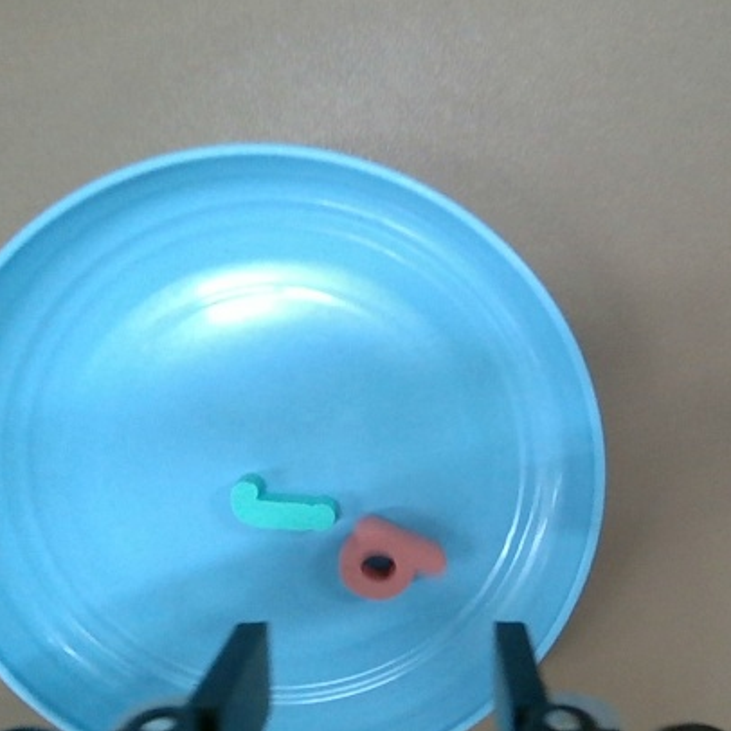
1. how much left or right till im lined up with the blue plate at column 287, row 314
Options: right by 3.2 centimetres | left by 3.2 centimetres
left by 3.2 centimetres
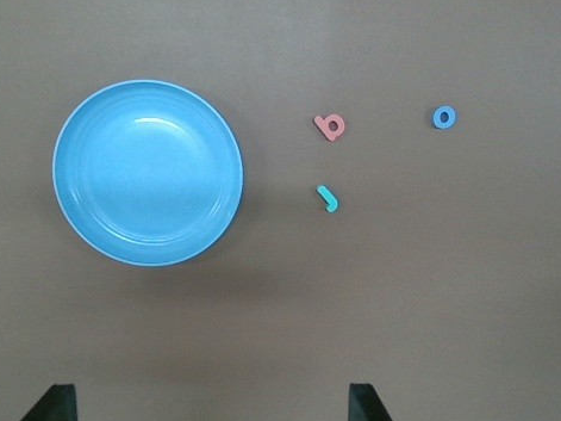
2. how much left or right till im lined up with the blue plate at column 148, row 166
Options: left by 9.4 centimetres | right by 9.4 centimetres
left by 9.4 centimetres
